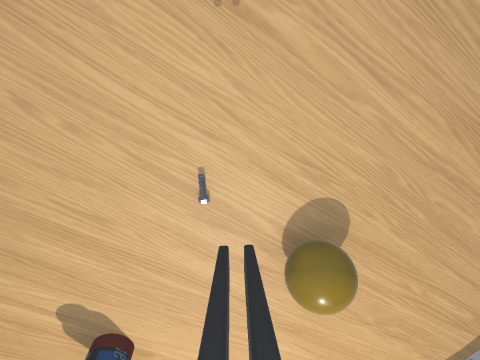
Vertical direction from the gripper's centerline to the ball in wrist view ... Down
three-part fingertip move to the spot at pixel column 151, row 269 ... Left 8.8 cm / down 11.9 cm / forward 11.4 cm
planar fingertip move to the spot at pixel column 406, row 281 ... Right 20.9 cm / down 16.3 cm
